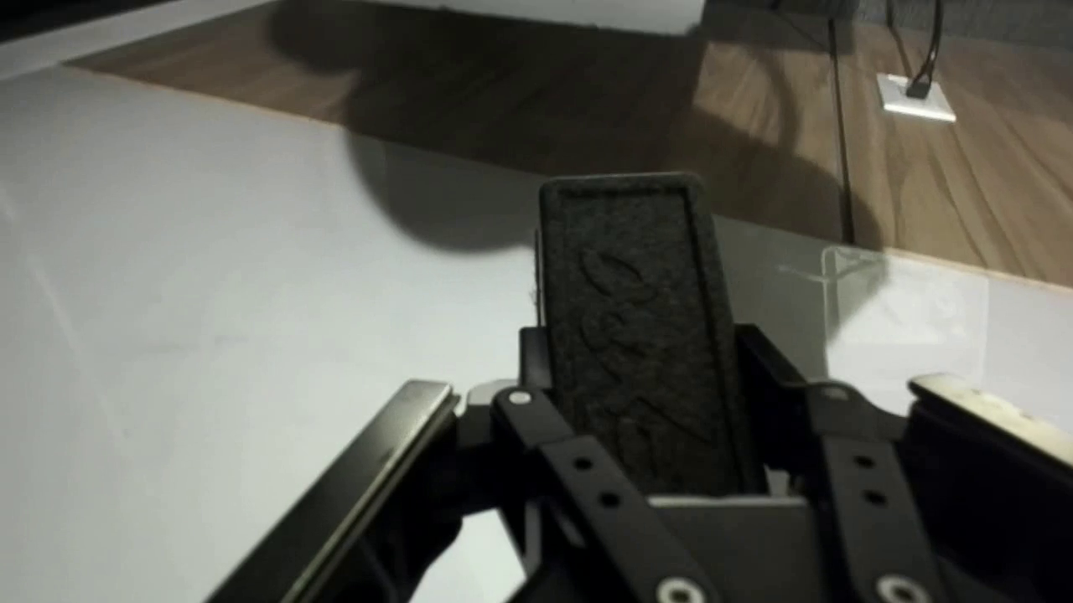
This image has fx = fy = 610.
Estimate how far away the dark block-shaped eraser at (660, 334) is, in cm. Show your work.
True span ≈ 4.9 cm
Endpoints: (548, 357), (731, 321)
Apparent span = √((731 − 548)² + (357 − 321)²) = 187 px
Distance = focal length × true span ÷ apparent span = 610 × 4.9 ÷ 187 = 16.0 cm
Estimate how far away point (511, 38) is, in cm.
93.0
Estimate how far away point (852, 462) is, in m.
0.095
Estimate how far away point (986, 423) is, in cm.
11.3
